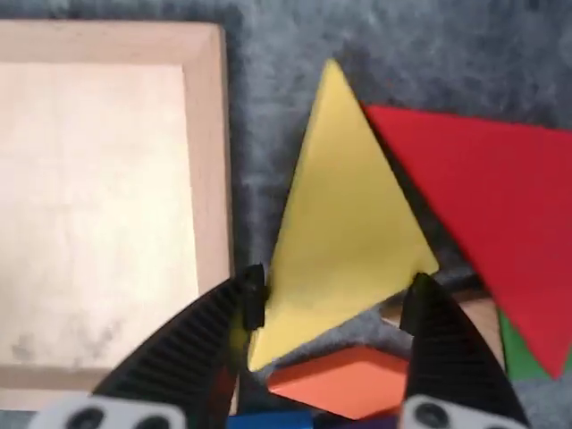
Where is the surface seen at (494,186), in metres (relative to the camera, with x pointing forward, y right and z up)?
(0.106, 0.055, 0.006)

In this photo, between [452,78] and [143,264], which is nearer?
[452,78]

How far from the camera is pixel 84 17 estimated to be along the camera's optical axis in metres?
0.106

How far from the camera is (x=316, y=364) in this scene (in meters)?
0.138

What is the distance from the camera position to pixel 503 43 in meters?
0.102

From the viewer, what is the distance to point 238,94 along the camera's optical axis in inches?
4.36

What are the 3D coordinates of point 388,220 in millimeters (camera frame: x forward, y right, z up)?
(112, 29, -3)

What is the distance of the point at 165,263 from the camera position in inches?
5.08

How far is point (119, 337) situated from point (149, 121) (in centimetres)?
7.7

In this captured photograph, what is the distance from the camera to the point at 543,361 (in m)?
0.122

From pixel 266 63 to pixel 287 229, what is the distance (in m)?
0.045

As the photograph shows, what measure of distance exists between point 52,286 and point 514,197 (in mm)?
143

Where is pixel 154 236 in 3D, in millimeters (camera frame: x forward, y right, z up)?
(126, -39, -8)

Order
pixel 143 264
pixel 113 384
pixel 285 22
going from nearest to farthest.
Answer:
1. pixel 113 384
2. pixel 285 22
3. pixel 143 264

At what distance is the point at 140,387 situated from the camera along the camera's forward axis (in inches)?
3.15

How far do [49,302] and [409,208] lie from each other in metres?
0.122

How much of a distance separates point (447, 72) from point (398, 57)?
13 mm

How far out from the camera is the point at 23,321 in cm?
14.4

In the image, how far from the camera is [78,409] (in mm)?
71

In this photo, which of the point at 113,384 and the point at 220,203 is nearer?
the point at 113,384

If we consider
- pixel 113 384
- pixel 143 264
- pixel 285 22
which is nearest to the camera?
pixel 113 384

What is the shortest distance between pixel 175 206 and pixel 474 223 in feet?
0.276

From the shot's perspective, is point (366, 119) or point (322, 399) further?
point (322, 399)
